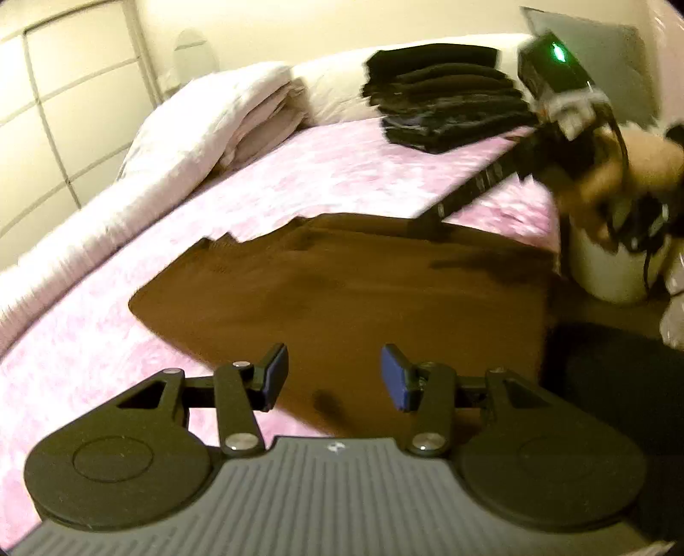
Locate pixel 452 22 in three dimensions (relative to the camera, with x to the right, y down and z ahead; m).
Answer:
(0.426, -0.921, 0.846)

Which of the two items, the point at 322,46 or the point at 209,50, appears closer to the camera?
the point at 322,46

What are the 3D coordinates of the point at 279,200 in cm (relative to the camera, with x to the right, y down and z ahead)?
(-11.6, -14.2, 61.6)

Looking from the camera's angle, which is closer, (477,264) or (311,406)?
(311,406)

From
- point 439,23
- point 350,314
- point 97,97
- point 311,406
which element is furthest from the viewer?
point 97,97

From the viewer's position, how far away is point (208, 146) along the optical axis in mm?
839

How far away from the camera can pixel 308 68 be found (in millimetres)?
1097

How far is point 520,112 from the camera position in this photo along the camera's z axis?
595 mm

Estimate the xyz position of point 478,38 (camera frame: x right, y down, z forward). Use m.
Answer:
(0.451, -0.746, 0.738)

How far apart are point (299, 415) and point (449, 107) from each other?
25.07 inches

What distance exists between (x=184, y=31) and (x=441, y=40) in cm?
154.8

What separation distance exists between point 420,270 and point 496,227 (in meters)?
0.123

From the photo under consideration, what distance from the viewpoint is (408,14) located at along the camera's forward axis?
901 millimetres

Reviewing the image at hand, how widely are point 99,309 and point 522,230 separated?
26.29 inches

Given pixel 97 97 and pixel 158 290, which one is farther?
pixel 97 97

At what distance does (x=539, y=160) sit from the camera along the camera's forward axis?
6.87 inches

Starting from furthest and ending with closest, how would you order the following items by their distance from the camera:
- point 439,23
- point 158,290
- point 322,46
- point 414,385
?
point 322,46
point 439,23
point 158,290
point 414,385

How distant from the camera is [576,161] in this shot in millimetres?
165

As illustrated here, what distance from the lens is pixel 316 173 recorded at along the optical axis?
2.257ft

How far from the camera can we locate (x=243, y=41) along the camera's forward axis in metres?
1.265

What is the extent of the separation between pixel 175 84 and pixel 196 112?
111.5cm

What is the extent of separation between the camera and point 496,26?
2.549ft

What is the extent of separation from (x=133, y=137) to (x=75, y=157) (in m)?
0.427
